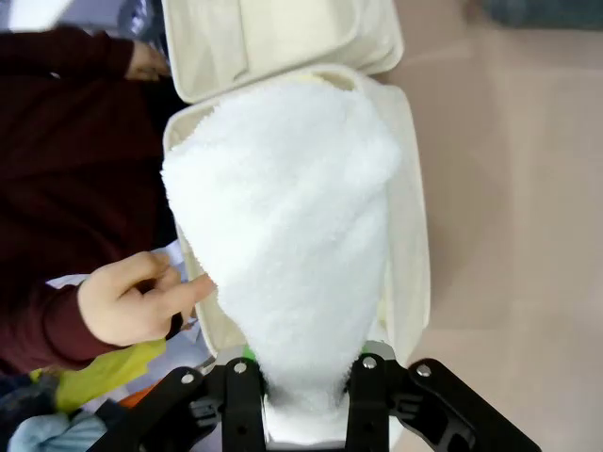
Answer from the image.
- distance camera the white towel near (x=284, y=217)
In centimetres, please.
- The camera is 8.8 cm from the white towel near (x=284, y=217).
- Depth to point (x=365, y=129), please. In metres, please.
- That's 0.094 m.
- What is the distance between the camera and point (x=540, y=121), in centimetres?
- 26.8 cm.
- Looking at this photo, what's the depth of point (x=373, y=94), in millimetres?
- That's 238 mm.
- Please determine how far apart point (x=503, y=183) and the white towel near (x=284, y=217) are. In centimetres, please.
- Just about 30.2 cm.
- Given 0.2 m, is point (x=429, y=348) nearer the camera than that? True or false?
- false
